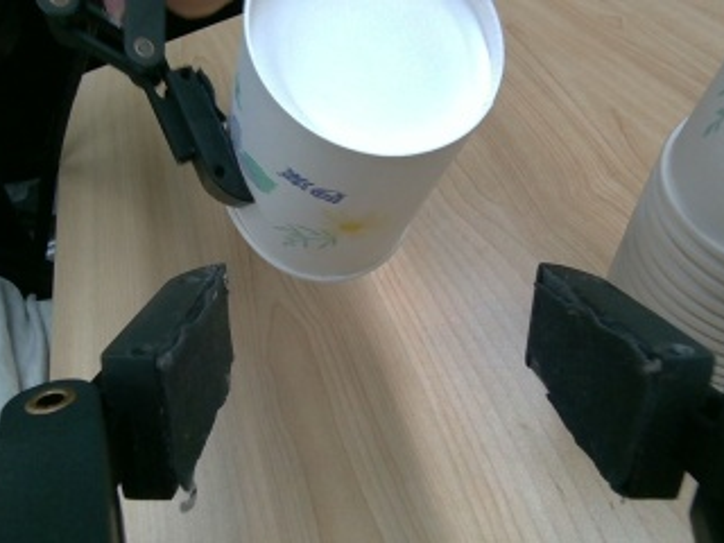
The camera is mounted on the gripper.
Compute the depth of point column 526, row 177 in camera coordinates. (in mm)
Roughly 279 mm.

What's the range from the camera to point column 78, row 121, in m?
Around 0.39 m.

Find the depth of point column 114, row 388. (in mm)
64 mm or so.

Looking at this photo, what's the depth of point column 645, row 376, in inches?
Somewhere near 3 in.

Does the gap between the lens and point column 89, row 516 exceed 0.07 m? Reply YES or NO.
NO.

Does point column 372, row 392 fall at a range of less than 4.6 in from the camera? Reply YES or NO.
NO.

